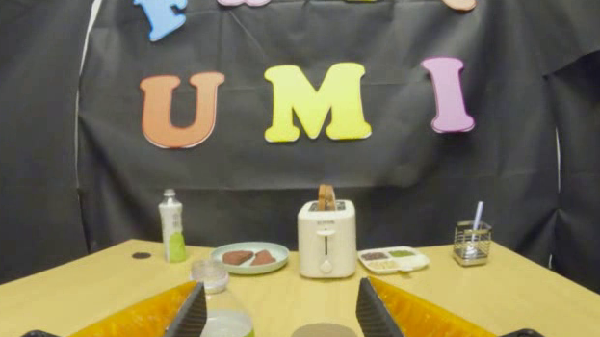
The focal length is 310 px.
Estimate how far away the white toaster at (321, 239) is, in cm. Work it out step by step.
Actual size ≈ 12.0 cm
Edge pixels: (298, 239), (355, 239)
Apparent size = 355 - 298 = 57 px
Distance from the camera = focal length * actual size / apparent size = 310 * 12.0 / 57 = 65.3 cm
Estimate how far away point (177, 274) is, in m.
0.635
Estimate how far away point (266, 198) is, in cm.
94.5
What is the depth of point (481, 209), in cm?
66.4
